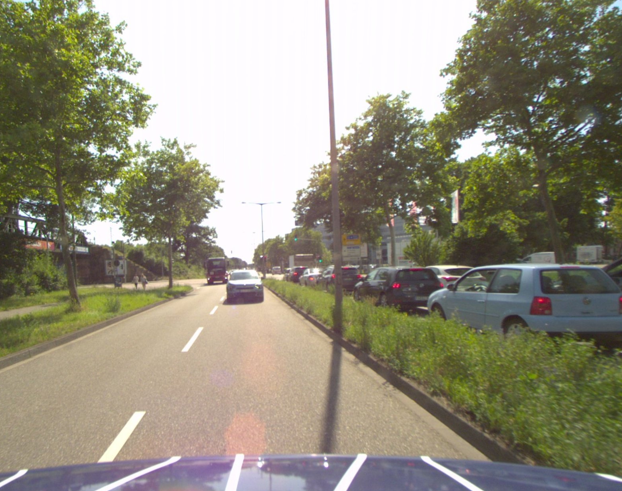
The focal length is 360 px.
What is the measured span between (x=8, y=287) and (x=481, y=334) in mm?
27620

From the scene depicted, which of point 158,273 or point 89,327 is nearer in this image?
point 89,327

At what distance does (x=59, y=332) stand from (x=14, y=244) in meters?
16.1

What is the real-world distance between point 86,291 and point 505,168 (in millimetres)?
30817

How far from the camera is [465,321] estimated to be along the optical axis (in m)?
7.67

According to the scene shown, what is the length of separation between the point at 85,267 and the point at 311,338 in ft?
189

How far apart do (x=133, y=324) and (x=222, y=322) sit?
9.86 ft

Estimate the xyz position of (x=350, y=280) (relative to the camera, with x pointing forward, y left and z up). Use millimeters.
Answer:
(18538, -1719, -1794)

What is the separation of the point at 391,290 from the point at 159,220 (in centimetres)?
2300

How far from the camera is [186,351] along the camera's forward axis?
700 cm

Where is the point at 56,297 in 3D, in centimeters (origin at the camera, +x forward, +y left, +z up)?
(2259, 1828, -360)

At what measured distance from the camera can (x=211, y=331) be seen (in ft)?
30.5

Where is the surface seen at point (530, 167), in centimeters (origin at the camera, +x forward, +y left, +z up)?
(1830, -916, 328)

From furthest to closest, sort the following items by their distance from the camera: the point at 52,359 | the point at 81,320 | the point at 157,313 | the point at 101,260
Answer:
the point at 101,260, the point at 157,313, the point at 81,320, the point at 52,359

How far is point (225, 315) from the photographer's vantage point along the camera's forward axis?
12.5 metres

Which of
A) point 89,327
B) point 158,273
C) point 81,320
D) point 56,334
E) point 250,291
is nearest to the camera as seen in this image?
point 56,334

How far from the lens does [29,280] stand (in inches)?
909

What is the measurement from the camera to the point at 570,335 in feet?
19.9

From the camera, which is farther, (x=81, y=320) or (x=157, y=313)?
(x=157, y=313)

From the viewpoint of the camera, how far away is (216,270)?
40.6 meters

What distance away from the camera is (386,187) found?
1073 inches

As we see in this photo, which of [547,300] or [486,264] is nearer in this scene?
[547,300]

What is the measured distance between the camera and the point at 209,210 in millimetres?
31318
